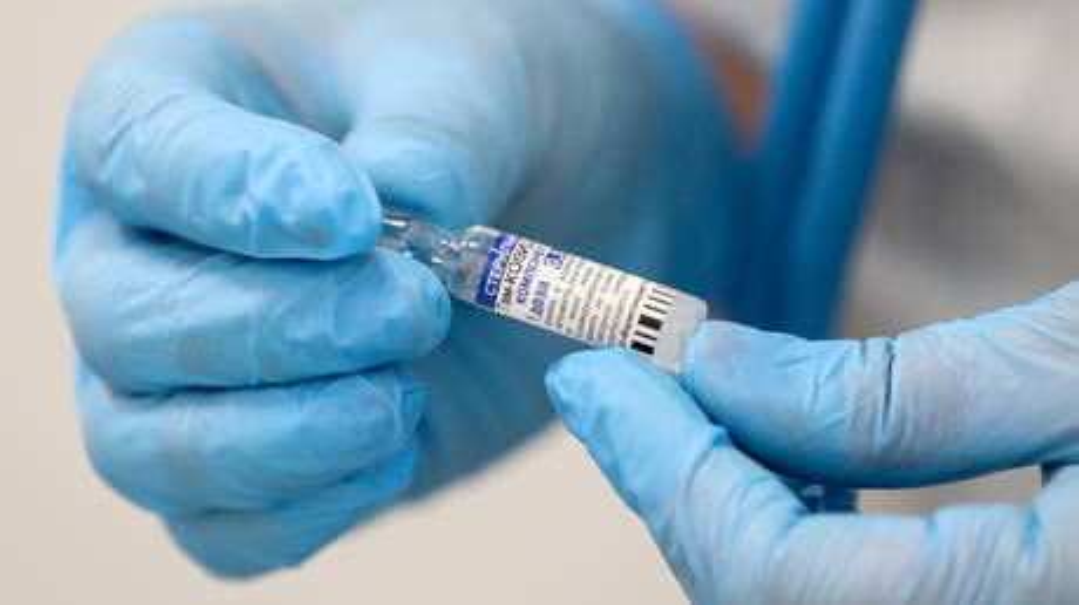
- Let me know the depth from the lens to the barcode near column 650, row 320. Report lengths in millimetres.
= 218
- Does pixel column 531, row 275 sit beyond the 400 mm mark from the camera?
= No
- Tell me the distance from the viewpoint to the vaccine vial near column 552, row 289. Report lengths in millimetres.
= 219
